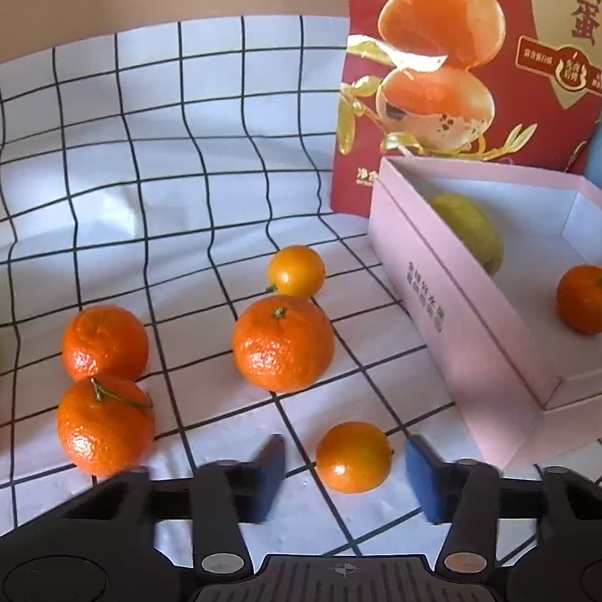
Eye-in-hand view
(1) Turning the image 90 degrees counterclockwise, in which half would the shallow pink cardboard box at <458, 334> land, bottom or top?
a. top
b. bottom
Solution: a.
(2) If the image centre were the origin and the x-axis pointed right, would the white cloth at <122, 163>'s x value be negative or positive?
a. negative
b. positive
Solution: a.
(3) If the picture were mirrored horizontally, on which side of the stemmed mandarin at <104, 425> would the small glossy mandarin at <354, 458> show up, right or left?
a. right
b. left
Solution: b.
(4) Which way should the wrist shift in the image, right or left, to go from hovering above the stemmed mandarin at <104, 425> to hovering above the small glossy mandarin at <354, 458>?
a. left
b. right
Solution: b.
